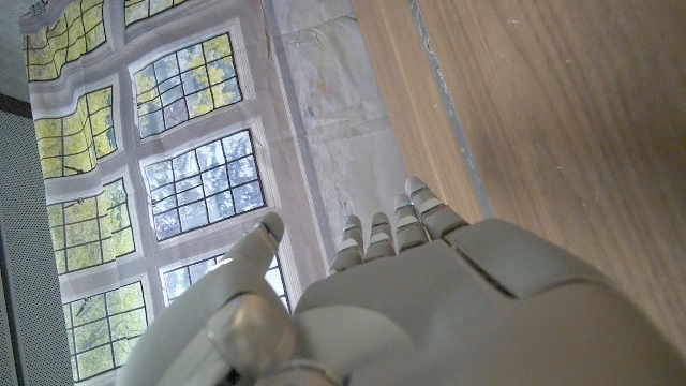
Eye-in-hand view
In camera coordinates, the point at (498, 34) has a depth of 15.5 centimeters.
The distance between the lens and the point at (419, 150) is 37.7 centimeters.
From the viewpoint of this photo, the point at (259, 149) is 52.1 centimeters away.
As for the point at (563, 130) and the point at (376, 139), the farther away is the point at (376, 139).
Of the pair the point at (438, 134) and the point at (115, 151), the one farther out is the point at (115, 151).
